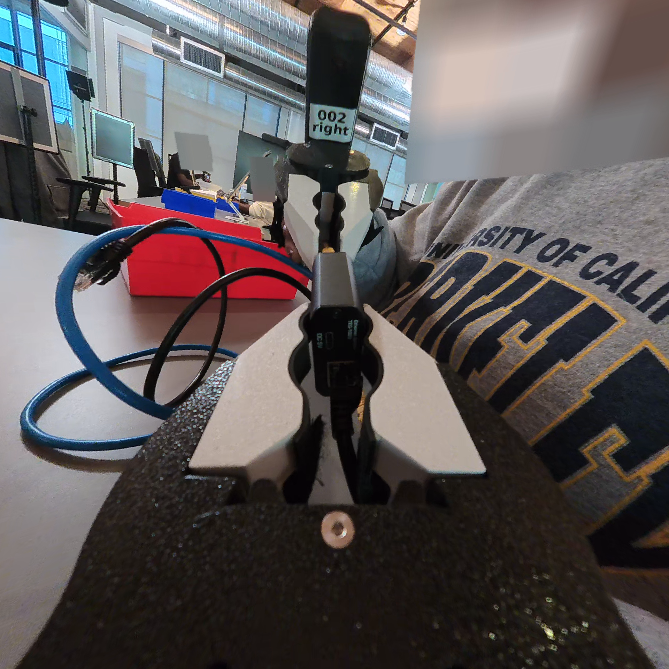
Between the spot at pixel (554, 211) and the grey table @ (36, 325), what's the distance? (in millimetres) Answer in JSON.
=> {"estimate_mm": 472}
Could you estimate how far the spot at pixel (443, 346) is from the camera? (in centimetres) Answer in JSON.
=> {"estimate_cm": 24.5}
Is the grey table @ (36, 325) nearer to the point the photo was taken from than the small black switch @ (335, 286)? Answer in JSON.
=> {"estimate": false}
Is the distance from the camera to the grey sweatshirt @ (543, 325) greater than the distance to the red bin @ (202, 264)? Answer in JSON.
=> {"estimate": false}
